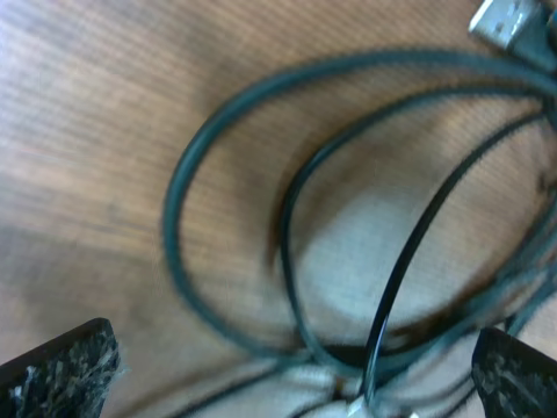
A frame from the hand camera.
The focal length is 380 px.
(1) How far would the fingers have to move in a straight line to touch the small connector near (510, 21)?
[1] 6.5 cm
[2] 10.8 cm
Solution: 2
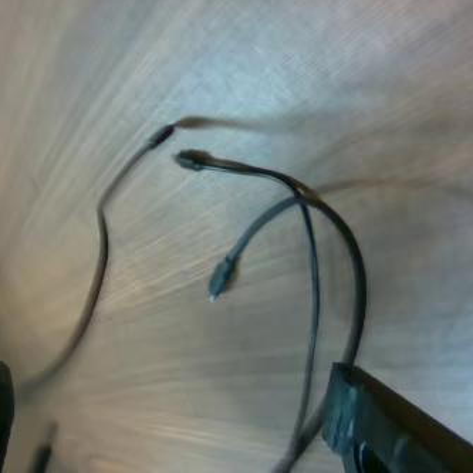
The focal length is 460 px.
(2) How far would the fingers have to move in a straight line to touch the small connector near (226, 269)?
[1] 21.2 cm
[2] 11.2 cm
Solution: 1
